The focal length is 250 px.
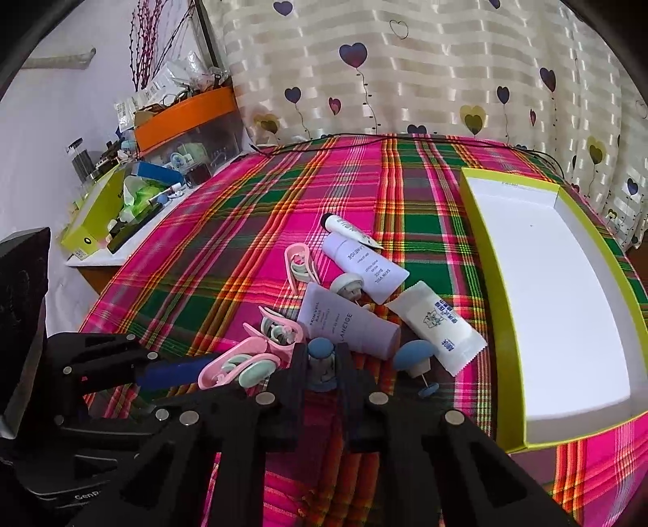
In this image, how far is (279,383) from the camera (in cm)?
9.0

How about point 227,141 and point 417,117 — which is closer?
point 417,117

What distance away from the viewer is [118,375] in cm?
10.7

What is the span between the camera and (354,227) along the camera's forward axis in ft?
0.710

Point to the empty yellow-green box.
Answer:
[608, 263]

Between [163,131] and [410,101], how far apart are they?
1.948ft

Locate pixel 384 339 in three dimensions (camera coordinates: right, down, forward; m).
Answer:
(0.035, 0.030, 0.132)

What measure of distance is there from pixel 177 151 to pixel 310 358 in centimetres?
66.6

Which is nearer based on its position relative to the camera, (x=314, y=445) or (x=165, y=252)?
(x=314, y=445)

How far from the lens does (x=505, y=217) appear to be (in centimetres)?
20.7

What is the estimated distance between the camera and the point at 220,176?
0.508 meters

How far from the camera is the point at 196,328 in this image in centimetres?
19.5

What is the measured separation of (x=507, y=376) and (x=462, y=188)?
217 millimetres

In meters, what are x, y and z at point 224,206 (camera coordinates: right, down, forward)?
(-0.152, -0.123, 0.355)

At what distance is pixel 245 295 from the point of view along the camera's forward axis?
0.210m

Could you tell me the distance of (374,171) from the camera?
33.7cm

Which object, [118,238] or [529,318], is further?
[118,238]

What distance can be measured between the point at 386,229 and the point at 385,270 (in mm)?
66
